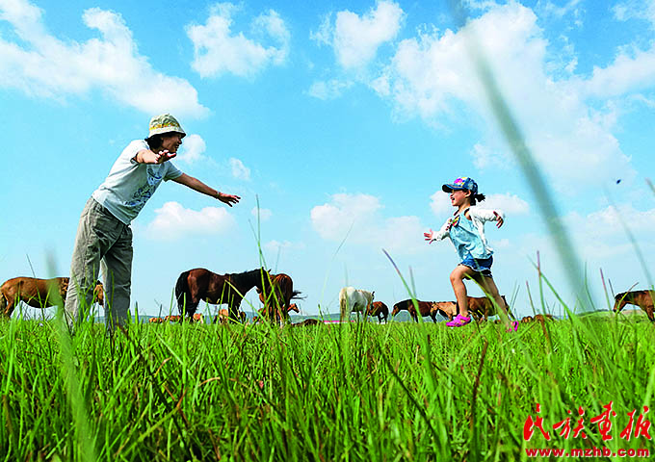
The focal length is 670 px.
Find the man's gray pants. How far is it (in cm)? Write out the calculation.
Position in the image: (104, 256)
Edge pixels: (102, 206), (107, 329)
Apparent size = sqrt((107 - 102)**2 + (329 - 206)**2) = 123 px
Physical size ~ 90.2 cm
Depth = focal length * physical size / apparent size = 670 * 90.2 / 123 = 491.3 cm
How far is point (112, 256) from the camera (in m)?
5.20
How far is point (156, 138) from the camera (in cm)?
523.7
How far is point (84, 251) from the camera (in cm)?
480.5
